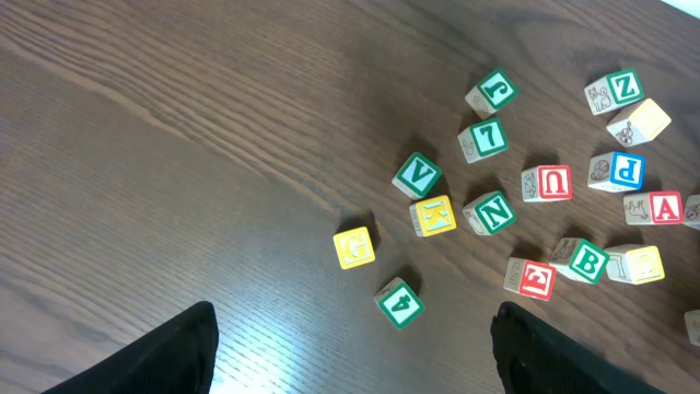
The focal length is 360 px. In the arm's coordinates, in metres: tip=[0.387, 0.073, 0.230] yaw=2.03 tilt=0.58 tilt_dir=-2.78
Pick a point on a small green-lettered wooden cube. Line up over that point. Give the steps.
Small green-lettered wooden cube: at (397, 300)
Going straight down, the gripper lands at: (335, 263)
Gap right in the picture ≈ 0.052 m
Gap up in the picture ≈ -0.028 m
Picture right, in the arm's axes = (cos(yaw), sin(yaw)) = (cos(2.03), sin(2.03)) = (-0.443, 0.896)
Picture up, in the arm's axes = (-sin(yaw), cos(yaw)) = (-0.896, -0.443)
Move = gap right × picture right + gap up × picture up = 0.052 × (-0.443, 0.896) + (-0.028) × (-0.896, -0.443) = (0.002, 0.059) m
New position = tip + move = (0.387, 0.073) + (0.002, 0.059) = (0.389, 0.132) m
Distance to move = √(0.002² + 0.059²) = 0.059 m
Lined up before the move (within 0.02 m)? 0.059 ≥ 0.02, so no
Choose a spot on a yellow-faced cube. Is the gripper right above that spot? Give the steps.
Yellow-faced cube: at (353, 247)
Going straight down, the gripper lands at: (335, 263)
Gap right in the picture ≈ 0.015 m
Gap up in the picture ≈ 0.015 m
Picture right, in the arm's axes = (cos(yaw), sin(yaw)) = (cos(2.03), sin(2.03)) = (-0.443, 0.896)
Picture up, in the arm's axes = (-sin(yaw), cos(yaw)) = (-0.896, -0.443)
Move = gap right × picture right + gap up × picture up = 0.015 × (-0.443, 0.896) + 0.015 × (-0.896, -0.443) = (-0.020, 0.007) m
New position = tip + move = (0.387, 0.073) + (-0.020, 0.007) = (0.367, 0.080) m
Distance to move = √((-0.020)² + 0.007²) = 0.021 m
Lined up (within 0.02 m)? 0.021 ≥ 0.02, so no
